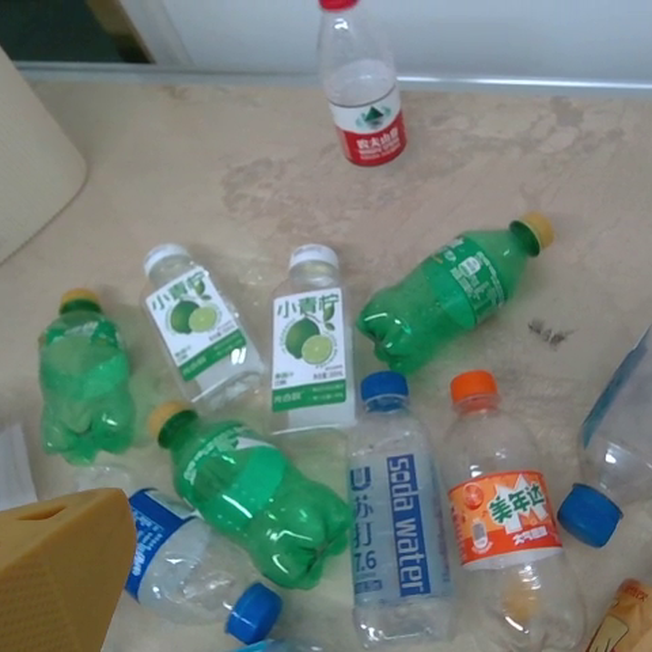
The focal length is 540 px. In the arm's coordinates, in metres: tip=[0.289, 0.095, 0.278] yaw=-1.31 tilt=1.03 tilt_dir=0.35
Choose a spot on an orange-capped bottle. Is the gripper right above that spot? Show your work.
Orange-capped bottle: at (508, 511)
Going straight down, the gripper lands at: (466, 614)
Gap right in the image ≈ 0.028 m
Gap up in the image ≈ 0.045 m
Image right, in the arm's axes = (cos(yaw), sin(yaw)) = (cos(-1.31), sin(-1.31)) = (0.258, -0.966)
Image up, in the arm's axes = (-sin(yaw), cos(yaw)) = (0.966, 0.258)
Move = gap right × image right + gap up × image up = 0.028 × (0.258, -0.966) + 0.045 × (0.966, 0.258) = (0.051, -0.015) m
Goal = tip + move = (0.289, 0.095) + (0.051, -0.015) = (0.340, 0.080) m
Distance to move = √(0.051² + (-0.015)²) = 0.053 m
Lined up (within 0.02 m)? 0.053 ≥ 0.02, so no
